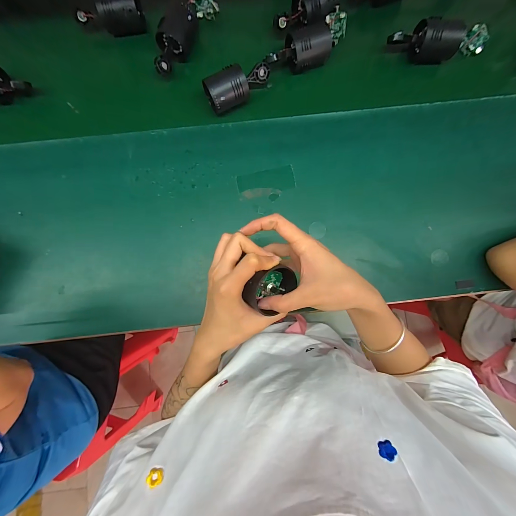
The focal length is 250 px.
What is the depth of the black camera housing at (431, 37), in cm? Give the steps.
Opposite edges: (388, 45), (483, 23)
Real size ≈ 17.5 cm
Apparent size = √((483 - 388)² + (45 - 23)²) = 98 px
Depth = focal length × real size / apparent size = 250 × 17.5 / 98 = 44.6 cm
